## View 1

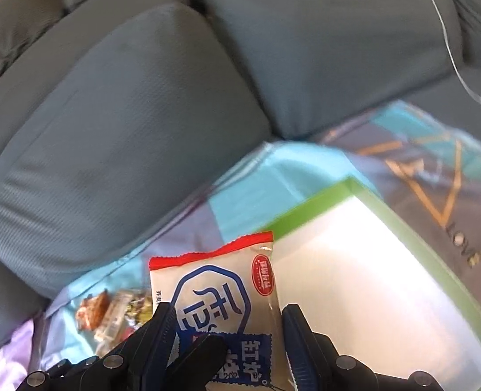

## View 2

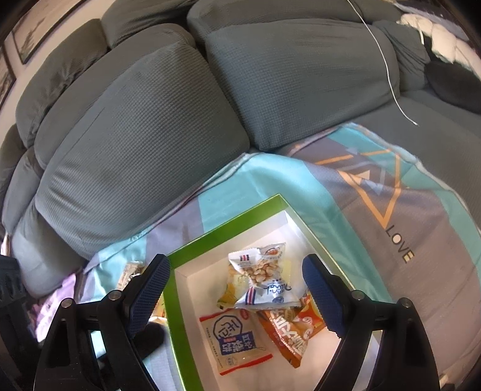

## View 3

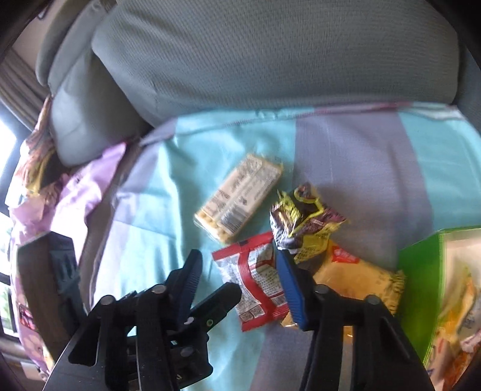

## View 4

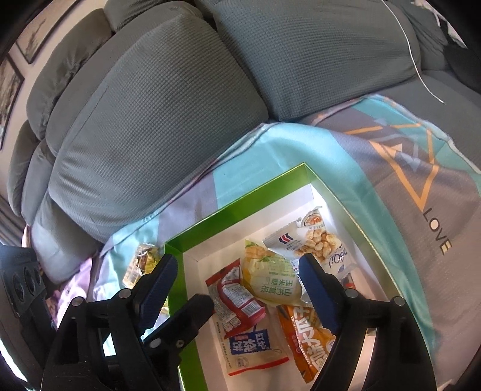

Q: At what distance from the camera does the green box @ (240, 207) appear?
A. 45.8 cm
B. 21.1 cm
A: B
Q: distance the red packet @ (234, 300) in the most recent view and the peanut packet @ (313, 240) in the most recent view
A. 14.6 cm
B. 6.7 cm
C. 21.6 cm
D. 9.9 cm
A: D
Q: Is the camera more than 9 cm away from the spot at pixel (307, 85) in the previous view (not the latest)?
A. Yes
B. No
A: A
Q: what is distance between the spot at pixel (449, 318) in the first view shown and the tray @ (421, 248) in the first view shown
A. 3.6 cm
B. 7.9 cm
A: B
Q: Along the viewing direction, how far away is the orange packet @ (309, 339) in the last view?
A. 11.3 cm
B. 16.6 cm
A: A
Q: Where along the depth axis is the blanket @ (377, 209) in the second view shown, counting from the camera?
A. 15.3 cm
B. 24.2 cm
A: B
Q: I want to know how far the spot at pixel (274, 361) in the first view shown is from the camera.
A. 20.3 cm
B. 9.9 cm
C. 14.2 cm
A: B
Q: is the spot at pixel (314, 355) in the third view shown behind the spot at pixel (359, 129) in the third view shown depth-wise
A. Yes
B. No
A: B
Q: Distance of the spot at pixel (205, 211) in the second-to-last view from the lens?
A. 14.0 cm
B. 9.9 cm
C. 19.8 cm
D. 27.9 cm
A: C
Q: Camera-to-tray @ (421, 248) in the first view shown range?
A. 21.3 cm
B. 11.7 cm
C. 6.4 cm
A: A
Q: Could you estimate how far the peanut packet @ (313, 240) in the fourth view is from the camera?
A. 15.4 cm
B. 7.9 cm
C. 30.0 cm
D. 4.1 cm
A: A
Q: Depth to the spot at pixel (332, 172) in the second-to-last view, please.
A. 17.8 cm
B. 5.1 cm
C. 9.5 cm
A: A
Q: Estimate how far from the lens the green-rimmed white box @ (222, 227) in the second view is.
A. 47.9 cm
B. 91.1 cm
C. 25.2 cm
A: C
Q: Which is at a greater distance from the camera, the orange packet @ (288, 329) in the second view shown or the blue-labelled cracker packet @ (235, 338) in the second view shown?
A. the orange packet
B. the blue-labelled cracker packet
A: B
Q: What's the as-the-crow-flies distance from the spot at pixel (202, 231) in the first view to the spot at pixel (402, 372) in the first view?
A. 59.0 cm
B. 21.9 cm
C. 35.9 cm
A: C
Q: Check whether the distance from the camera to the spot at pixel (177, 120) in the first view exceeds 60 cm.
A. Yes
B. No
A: B
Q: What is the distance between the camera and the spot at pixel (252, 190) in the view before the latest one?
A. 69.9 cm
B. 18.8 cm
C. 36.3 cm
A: B
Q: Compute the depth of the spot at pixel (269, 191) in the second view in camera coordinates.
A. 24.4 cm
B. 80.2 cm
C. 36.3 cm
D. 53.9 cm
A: C
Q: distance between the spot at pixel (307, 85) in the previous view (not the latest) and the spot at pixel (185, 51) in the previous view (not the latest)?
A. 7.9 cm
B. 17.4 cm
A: B
